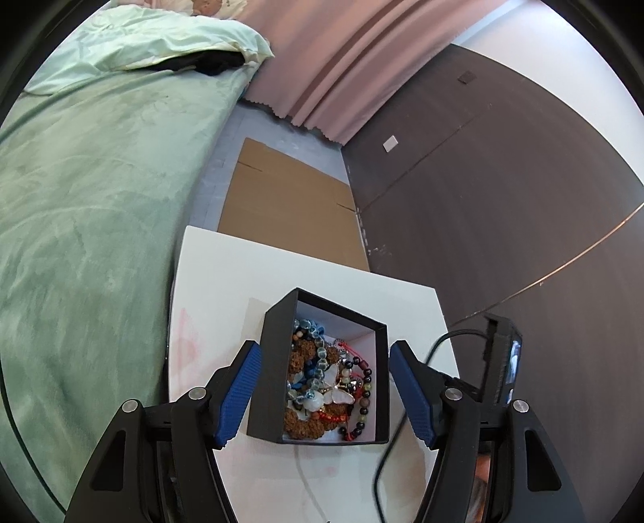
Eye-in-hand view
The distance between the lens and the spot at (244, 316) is 0.212 metres.
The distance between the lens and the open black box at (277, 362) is 0.164 metres.
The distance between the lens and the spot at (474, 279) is 0.706 metres.
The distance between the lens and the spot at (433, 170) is 0.927 metres.
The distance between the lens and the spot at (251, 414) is 0.168 metres.
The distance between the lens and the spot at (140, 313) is 0.157 metres.
